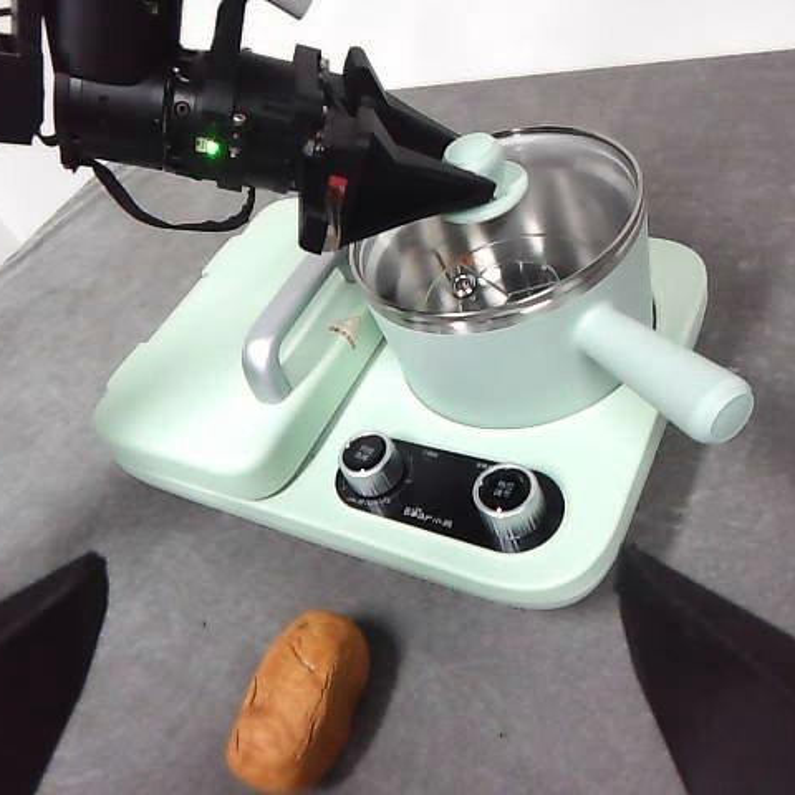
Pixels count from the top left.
Using top-left origin pixel coordinates, which of the knob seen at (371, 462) or the potato has the maximum vertical coordinate? Format: JSON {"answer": "the potato"}
Which is safer from a crop that removes the top part of the photo, the potato or the knob? Format: JSON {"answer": "the potato"}
